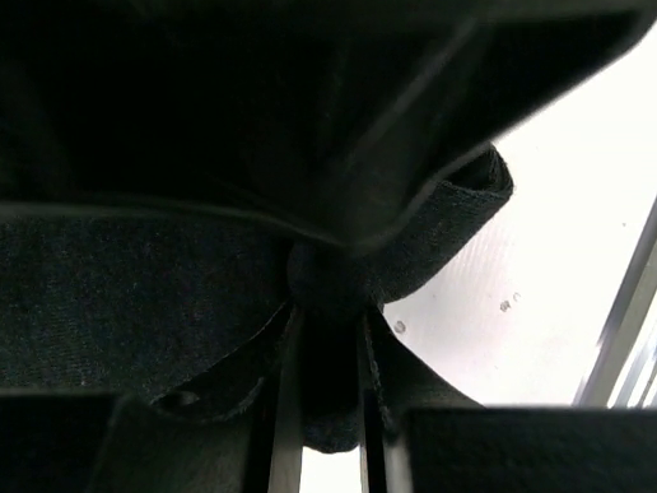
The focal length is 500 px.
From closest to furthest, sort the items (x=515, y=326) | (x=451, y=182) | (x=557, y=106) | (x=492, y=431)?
(x=492, y=431)
(x=451, y=182)
(x=557, y=106)
(x=515, y=326)

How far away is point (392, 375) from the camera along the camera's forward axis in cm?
8.7

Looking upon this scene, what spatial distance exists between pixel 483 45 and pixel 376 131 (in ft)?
0.063

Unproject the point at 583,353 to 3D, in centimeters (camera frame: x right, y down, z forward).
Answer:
(9.9, 4.1, 18.7)

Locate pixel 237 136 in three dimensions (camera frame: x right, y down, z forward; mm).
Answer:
(-12, -15, 68)

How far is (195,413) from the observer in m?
0.065

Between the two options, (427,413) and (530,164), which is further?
(530,164)

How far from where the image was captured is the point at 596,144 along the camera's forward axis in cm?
15.9

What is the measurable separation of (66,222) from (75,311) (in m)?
0.026

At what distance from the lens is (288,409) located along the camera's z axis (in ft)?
0.302

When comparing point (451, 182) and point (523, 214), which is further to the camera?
point (523, 214)

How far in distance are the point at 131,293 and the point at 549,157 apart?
5.29 inches

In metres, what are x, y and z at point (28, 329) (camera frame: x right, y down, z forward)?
(-0.083, 0.023, 0.142)

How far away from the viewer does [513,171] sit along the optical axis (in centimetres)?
15.6

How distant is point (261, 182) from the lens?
0.074 metres

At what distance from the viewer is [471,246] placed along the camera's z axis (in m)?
0.162

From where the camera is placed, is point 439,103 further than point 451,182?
No

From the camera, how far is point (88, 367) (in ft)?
0.489

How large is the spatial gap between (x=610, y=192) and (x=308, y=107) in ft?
0.458

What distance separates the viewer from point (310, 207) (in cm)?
8.2

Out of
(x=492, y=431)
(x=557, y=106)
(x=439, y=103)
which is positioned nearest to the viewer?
(x=492, y=431)

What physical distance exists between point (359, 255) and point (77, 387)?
0.309 feet
